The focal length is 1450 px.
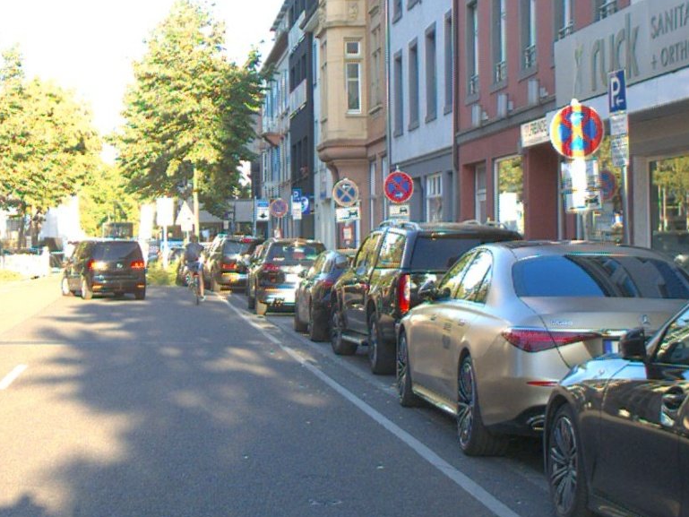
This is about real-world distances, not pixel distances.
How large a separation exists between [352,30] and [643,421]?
40.5 m

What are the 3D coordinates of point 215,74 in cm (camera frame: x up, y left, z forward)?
(672, 492, 5509)

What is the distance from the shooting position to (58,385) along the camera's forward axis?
1510cm

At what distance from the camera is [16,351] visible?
1972 centimetres

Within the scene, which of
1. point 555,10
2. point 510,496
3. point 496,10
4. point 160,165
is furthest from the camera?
point 160,165

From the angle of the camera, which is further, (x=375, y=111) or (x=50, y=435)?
(x=375, y=111)

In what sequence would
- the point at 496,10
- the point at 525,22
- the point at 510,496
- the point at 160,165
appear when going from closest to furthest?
the point at 510,496 < the point at 525,22 < the point at 496,10 < the point at 160,165

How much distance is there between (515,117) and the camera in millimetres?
27743

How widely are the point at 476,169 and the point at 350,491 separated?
24217 millimetres

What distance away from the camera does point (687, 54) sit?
51.4ft

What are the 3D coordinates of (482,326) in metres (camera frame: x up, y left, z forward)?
(-0.46, -0.98, 10.51)

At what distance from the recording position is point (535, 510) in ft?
27.5

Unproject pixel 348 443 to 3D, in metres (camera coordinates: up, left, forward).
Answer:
(-1.31, -0.02, 10.88)

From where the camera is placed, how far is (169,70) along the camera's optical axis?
64.6 m

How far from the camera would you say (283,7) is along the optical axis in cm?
7672

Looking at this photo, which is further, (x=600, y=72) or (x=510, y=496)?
(x=600, y=72)

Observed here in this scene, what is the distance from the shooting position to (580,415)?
8090 mm

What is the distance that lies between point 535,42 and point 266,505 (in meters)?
20.1

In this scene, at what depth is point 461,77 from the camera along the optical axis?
32.7 metres

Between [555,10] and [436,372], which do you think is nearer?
[436,372]

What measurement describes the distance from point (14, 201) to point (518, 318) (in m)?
60.3

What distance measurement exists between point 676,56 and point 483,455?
7.03 m

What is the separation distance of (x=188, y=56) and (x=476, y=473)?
157 feet
